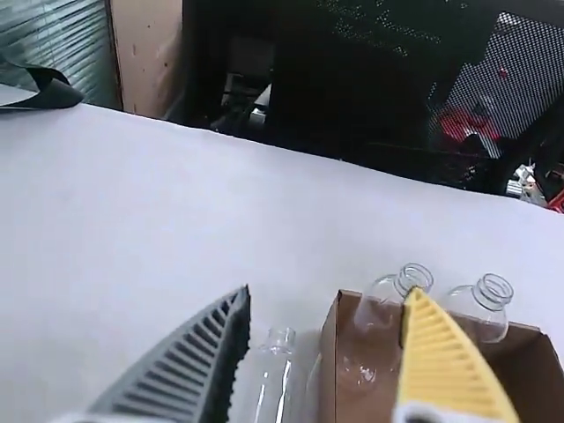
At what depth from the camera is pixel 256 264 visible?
332 millimetres

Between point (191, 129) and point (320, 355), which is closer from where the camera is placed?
point (320, 355)

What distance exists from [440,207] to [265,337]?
0.845 ft

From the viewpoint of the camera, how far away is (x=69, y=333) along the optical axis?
0.868ft

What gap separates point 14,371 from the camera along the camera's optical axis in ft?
0.795

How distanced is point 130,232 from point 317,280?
164mm

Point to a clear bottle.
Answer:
(275,380)

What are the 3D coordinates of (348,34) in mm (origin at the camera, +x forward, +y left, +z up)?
(566, -95, 253)

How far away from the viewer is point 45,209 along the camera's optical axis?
345mm

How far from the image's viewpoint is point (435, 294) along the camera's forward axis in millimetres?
343

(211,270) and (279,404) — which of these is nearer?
(279,404)

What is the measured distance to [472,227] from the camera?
42.2cm

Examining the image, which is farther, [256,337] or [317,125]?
[317,125]

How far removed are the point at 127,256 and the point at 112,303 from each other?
0.145 feet

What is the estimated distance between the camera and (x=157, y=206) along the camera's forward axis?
0.369 meters

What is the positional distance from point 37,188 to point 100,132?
0.343 feet

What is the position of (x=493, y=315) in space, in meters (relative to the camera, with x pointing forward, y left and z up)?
(0.229, -0.121, -0.059)

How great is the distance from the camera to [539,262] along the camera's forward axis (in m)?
0.400
